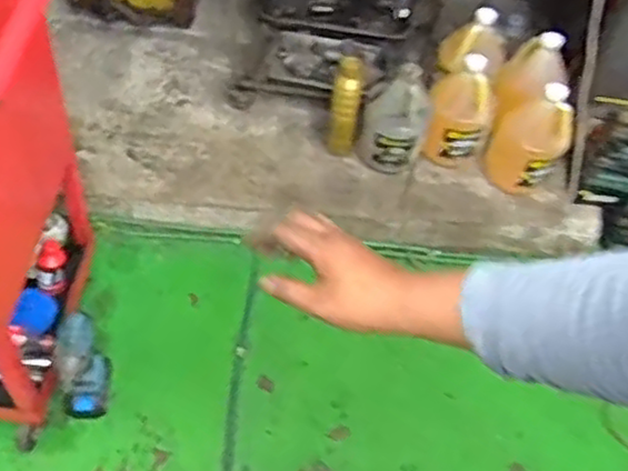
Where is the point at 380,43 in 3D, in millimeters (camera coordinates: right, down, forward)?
(167, -489, 1882)

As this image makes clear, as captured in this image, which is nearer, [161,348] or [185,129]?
[161,348]

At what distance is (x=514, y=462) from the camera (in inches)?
59.42

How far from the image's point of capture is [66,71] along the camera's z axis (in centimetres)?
183.3

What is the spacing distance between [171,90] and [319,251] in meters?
1.308

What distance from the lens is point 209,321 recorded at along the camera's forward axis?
1.601m

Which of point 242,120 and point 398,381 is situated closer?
point 398,381

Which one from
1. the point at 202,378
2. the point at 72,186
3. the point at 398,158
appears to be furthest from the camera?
the point at 398,158

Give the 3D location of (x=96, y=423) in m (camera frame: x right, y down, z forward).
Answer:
(-0.425, 0.365, 1.440)

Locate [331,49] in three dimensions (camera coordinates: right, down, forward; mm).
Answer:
(43, -467, 1846)

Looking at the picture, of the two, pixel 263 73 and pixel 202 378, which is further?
pixel 263 73

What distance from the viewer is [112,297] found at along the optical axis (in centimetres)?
158.0

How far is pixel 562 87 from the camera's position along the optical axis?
1.596 m

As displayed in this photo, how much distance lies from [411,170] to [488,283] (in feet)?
4.132

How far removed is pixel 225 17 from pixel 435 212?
748 mm

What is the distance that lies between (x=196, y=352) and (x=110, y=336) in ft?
0.596

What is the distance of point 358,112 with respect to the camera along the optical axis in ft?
5.539

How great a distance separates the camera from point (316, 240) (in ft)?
2.167

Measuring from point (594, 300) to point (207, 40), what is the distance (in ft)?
5.364

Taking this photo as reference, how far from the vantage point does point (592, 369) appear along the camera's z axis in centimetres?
52.7

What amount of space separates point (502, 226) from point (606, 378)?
1274 millimetres

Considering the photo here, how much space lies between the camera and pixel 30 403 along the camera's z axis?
1292 mm

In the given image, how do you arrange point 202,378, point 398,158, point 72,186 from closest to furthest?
point 72,186
point 202,378
point 398,158
